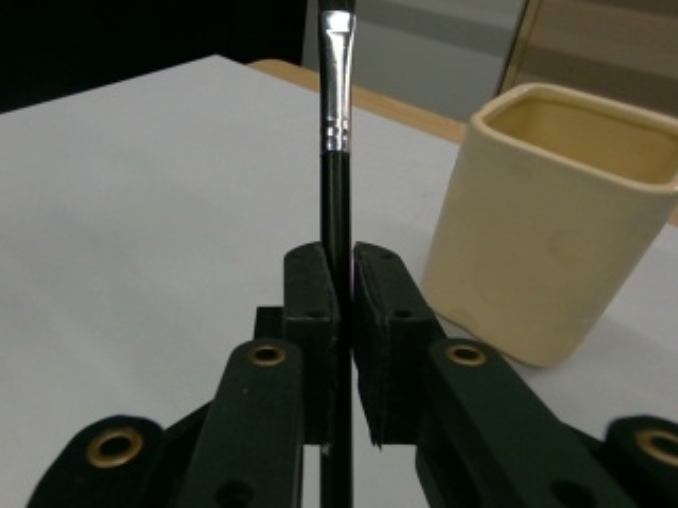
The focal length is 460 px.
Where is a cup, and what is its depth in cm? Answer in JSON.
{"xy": [560, 216], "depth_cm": 17.7}
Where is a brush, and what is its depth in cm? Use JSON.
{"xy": [335, 159], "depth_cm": 9.3}
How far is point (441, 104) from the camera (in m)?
1.501
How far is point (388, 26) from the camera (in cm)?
147.4
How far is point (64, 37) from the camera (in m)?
1.019
